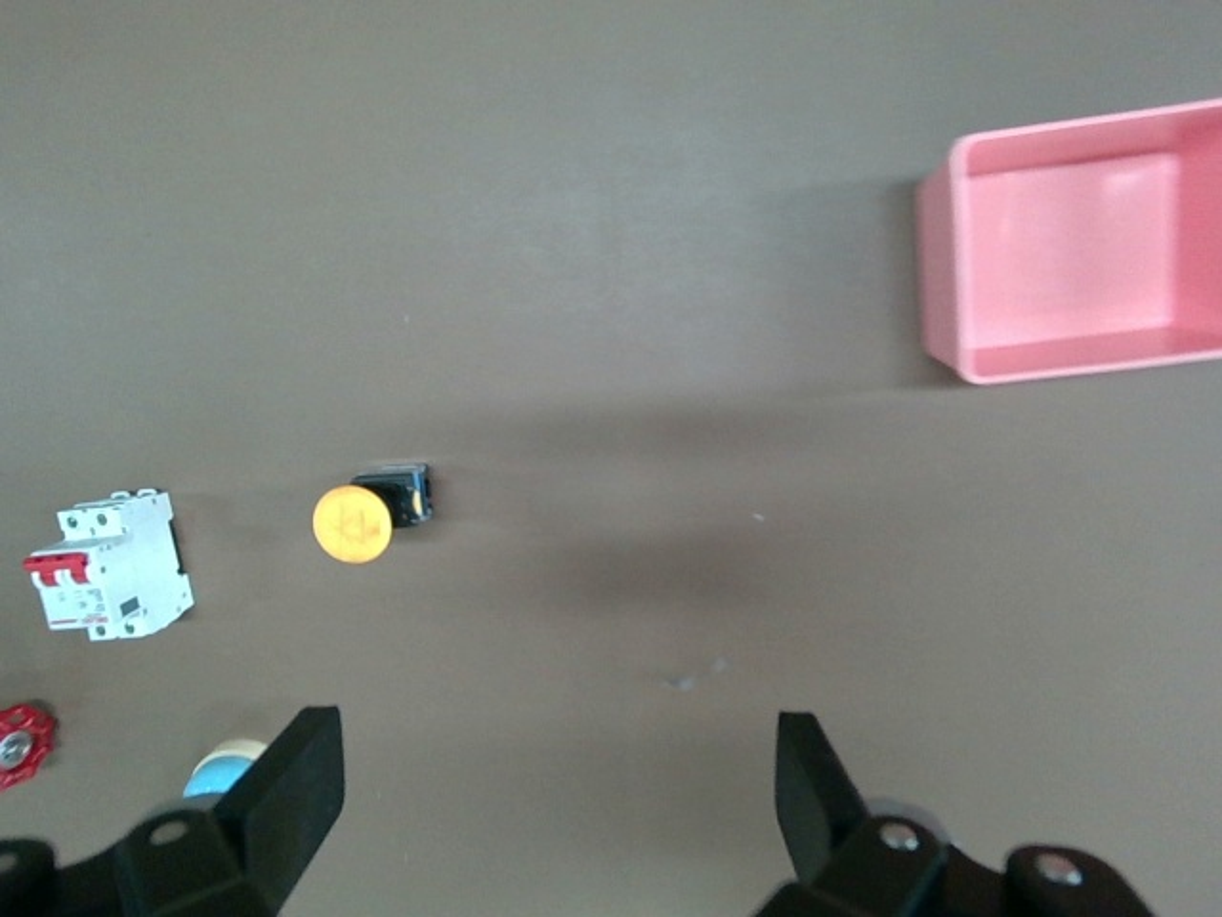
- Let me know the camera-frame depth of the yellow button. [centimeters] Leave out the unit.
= 36.1
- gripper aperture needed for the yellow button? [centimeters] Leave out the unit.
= 3.9
